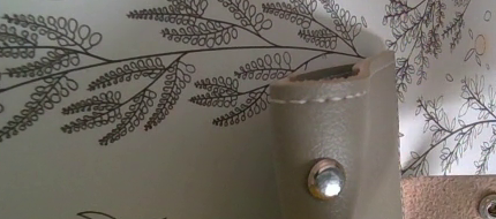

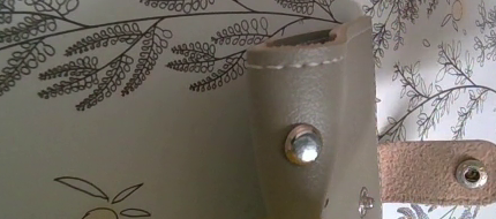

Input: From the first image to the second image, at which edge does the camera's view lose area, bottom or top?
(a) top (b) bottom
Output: a
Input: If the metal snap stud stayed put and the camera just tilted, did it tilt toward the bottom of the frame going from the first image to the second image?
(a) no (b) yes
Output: b
